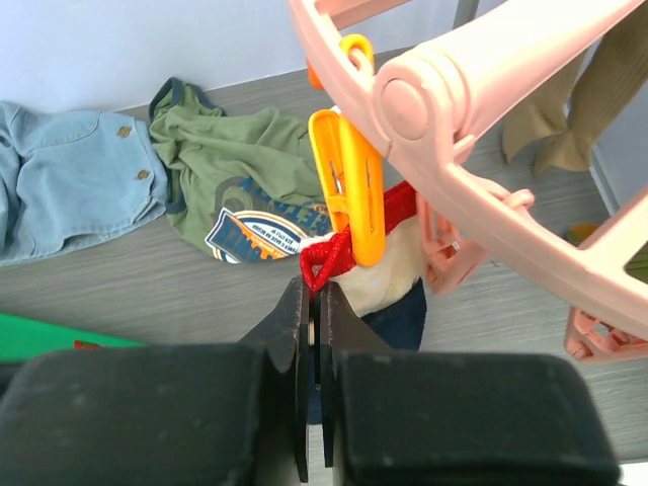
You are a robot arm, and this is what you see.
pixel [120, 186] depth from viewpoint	62.4 cm.
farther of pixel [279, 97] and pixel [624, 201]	Pixel [279, 97].
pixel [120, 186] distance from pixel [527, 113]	58.8 cm.
